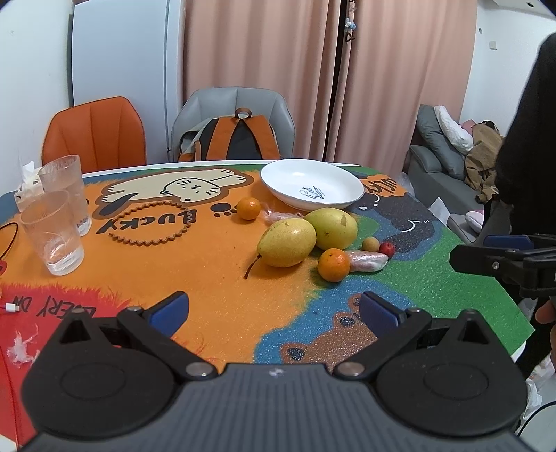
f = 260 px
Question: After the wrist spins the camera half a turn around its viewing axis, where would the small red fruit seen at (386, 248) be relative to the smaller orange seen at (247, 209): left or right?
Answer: left

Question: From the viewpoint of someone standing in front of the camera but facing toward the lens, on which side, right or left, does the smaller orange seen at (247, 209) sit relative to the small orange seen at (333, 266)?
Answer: right

